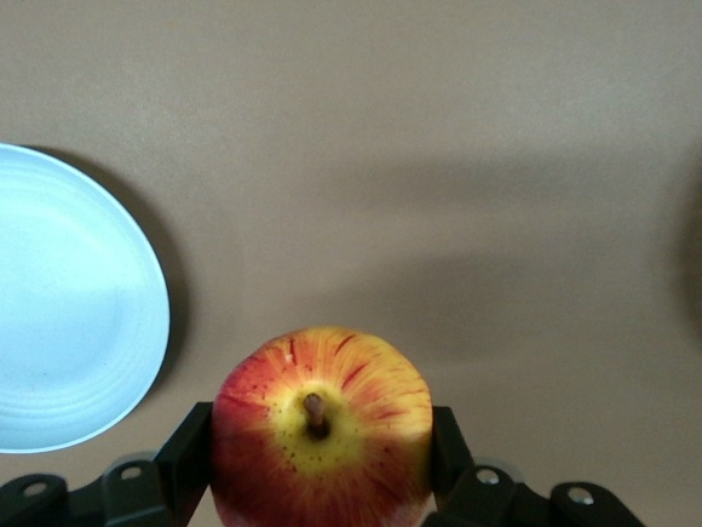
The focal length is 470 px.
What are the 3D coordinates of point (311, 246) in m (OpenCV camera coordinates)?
(-0.027, -0.011, 0.318)

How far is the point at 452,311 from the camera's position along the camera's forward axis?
0.337 meters

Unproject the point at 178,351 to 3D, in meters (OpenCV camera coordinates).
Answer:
(-0.120, 0.061, 0.325)

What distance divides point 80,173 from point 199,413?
192 millimetres

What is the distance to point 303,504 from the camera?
116 millimetres

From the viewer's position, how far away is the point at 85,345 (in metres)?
0.313

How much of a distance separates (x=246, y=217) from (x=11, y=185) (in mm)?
142

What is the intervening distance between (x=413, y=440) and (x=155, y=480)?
0.065 metres

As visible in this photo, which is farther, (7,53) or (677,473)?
(677,473)

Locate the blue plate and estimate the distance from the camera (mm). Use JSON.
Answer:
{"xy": [46, 297], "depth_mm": 305}

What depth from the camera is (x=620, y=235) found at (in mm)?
336

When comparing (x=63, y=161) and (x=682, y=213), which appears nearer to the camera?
(x=63, y=161)

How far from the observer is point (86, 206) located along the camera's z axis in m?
0.290

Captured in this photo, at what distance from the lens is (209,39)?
0.935 feet

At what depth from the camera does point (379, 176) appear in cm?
31.2

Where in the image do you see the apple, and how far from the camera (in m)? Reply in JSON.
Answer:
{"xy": [321, 434], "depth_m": 0.123}

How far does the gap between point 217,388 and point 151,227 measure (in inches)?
4.77

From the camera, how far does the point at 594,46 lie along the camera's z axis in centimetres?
30.5

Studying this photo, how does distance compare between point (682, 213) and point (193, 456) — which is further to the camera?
point (682, 213)
